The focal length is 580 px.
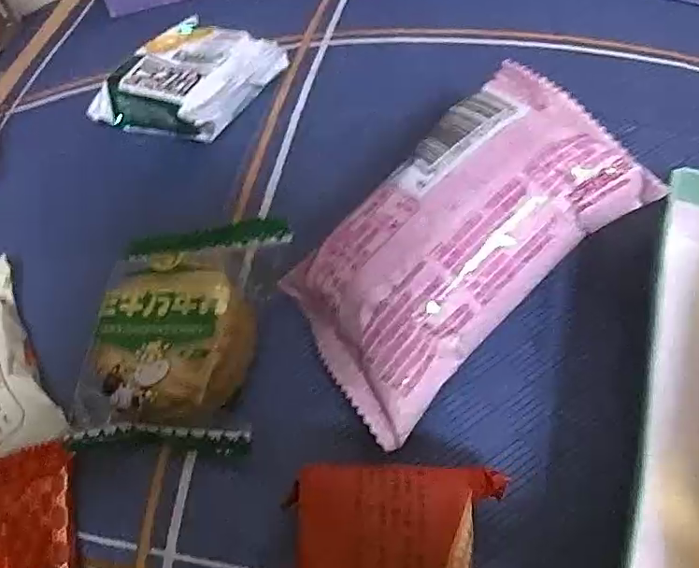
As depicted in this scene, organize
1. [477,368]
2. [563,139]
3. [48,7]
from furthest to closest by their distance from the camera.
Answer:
[48,7]
[477,368]
[563,139]

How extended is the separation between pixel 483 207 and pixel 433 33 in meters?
0.150

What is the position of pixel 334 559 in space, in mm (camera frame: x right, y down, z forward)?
(-4, 58, 112)

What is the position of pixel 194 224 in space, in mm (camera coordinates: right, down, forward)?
(-57, -24, 209)

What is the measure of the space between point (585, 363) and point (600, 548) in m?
0.052

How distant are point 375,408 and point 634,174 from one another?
0.091m

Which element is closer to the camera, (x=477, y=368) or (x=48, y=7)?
(x=477, y=368)

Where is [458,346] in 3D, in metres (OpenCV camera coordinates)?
(0.027, 0.015, 0.141)

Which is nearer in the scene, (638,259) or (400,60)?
(638,259)

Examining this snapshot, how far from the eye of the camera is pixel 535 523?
0.132 meters

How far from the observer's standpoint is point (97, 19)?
13.55 inches

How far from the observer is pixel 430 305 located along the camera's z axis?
5.33 inches

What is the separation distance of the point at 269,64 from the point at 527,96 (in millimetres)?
129

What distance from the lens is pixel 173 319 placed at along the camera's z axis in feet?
0.532

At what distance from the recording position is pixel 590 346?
15.5 centimetres

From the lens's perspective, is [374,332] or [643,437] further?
[374,332]

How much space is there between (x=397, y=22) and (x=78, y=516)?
9.66 inches

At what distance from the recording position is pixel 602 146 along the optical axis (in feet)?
0.447

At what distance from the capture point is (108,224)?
0.729ft

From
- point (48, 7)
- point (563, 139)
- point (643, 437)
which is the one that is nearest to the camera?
point (643, 437)

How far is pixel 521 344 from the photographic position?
0.523 ft

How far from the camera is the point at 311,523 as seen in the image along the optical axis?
0.118m

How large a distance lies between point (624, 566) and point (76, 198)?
248 millimetres
